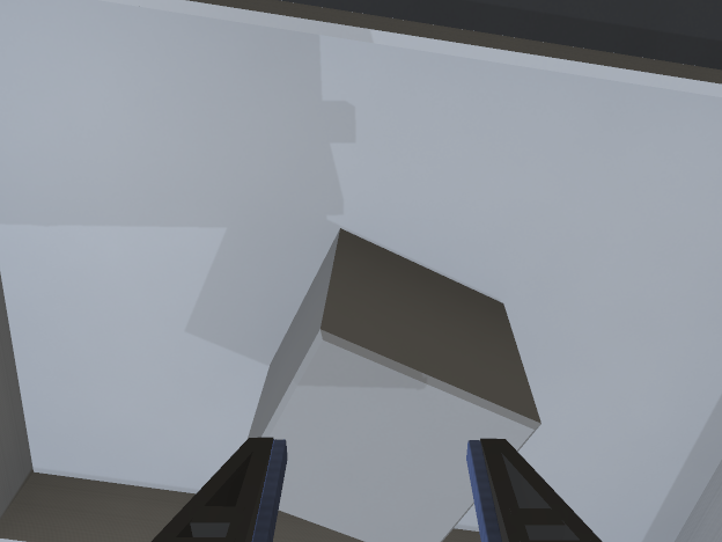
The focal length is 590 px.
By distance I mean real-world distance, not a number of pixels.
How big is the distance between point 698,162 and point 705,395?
0.080 meters

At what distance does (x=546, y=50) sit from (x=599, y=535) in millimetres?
182

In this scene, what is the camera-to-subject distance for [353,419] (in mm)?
132

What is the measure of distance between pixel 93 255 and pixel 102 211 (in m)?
0.015

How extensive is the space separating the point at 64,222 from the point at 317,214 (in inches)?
2.92

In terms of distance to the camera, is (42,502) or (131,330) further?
(42,502)

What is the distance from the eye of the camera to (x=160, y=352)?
193 mm

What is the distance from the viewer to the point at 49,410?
207mm

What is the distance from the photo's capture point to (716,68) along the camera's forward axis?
0.147 m

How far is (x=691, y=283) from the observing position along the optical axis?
0.563ft

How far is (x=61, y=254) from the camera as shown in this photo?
178 millimetres

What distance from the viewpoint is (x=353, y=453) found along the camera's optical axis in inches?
5.37

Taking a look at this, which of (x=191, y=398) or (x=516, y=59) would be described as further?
(x=191, y=398)

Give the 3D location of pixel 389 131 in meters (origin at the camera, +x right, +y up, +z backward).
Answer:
(0.007, 0.037, -0.155)

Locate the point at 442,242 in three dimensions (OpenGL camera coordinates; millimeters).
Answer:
(23, 8, -169)

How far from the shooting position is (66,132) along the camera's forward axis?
0.524 ft
